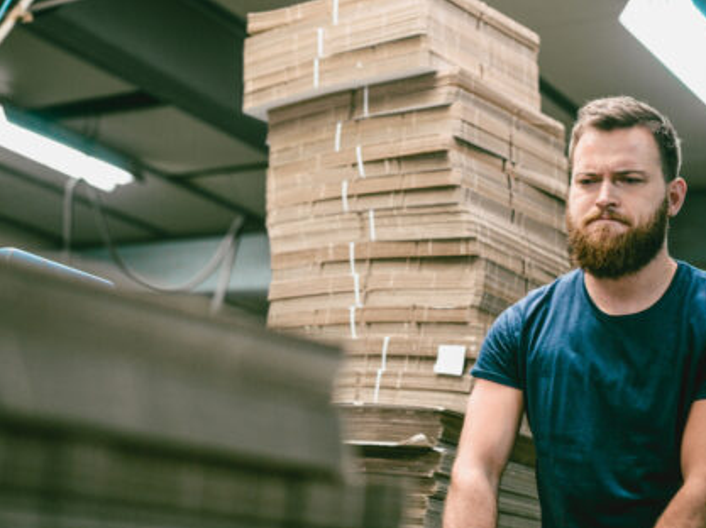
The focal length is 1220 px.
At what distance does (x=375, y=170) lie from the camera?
477 centimetres

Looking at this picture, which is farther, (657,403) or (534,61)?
(534,61)

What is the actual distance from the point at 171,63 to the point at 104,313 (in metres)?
7.03

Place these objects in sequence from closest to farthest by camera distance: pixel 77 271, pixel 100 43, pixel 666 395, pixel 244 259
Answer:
pixel 77 271 < pixel 666 395 < pixel 100 43 < pixel 244 259

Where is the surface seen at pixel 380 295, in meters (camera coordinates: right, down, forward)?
(0.10, 0.12, 4.72)

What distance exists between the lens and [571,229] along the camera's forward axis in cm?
320

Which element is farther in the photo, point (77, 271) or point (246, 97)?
point (246, 97)

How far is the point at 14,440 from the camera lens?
2.70ft

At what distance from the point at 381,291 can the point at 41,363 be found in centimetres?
389

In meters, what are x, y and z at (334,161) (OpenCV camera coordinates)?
(-0.07, -0.41, 4.86)

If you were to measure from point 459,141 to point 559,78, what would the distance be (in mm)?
4036

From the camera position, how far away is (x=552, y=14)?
7521mm

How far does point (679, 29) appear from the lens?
6.60 metres

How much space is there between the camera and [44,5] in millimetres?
6323

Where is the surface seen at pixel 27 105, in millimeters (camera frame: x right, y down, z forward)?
(-2629, -1281, 9788)

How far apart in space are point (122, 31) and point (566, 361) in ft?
16.2

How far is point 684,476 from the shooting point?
2.93m

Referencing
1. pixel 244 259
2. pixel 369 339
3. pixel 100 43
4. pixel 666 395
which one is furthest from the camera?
pixel 244 259

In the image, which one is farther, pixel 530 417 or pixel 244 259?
pixel 244 259

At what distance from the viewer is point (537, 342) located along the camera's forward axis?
3.28 metres

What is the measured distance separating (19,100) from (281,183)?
5.32 metres

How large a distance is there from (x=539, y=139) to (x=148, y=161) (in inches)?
250

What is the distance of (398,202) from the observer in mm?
4708
